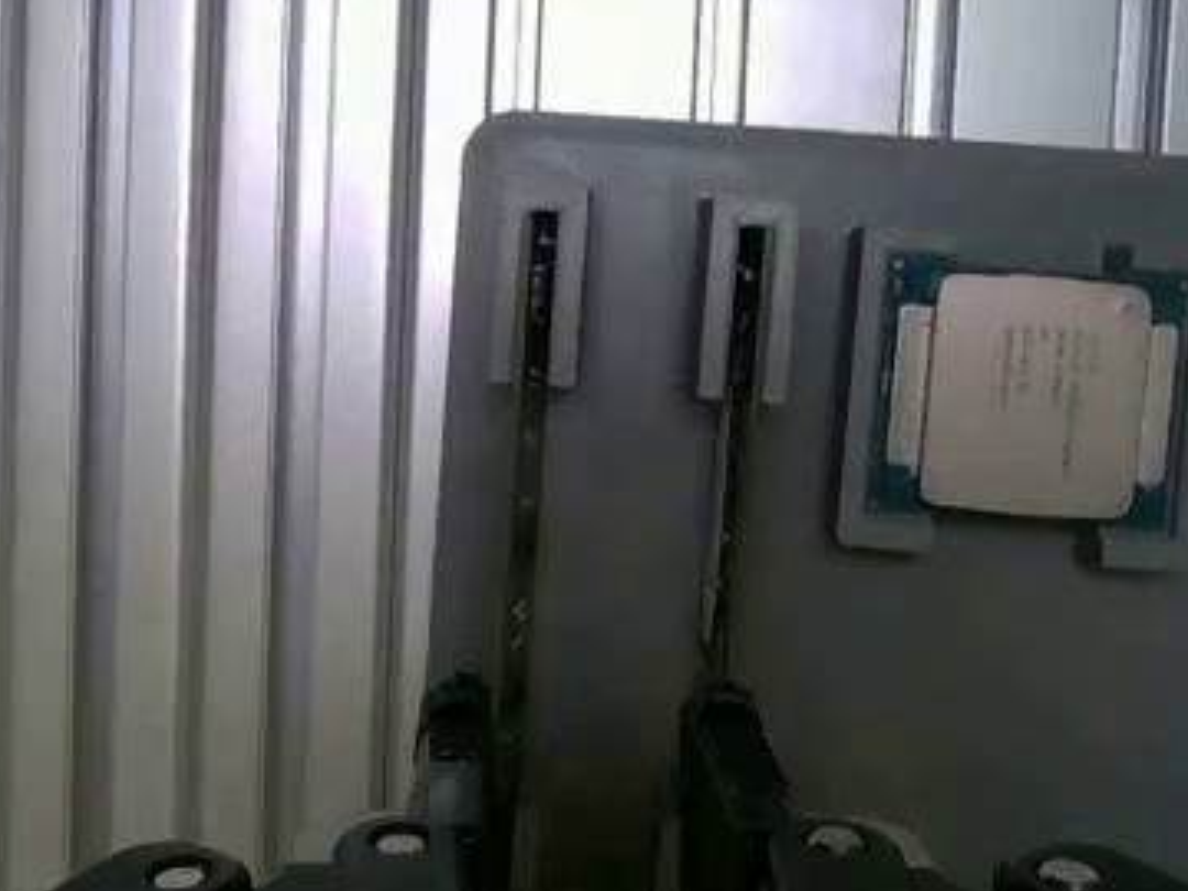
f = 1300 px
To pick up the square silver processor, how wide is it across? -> 38 millimeters
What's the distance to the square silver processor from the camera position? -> 226 millimeters
